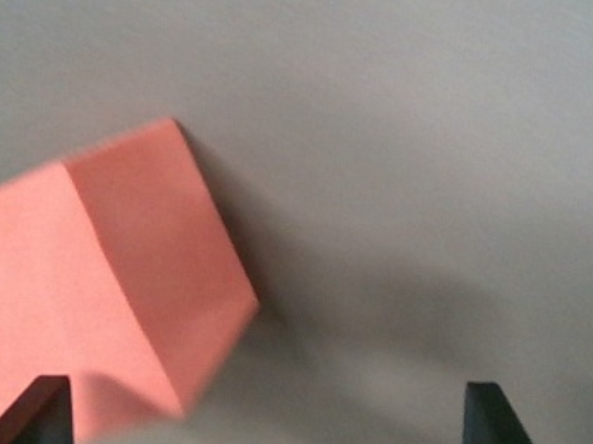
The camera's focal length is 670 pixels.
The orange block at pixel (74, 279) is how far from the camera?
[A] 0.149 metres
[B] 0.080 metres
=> [A]
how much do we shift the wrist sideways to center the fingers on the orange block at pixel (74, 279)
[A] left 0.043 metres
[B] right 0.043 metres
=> [A]
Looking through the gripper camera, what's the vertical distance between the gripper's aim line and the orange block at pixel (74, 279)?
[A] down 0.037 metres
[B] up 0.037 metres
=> [B]
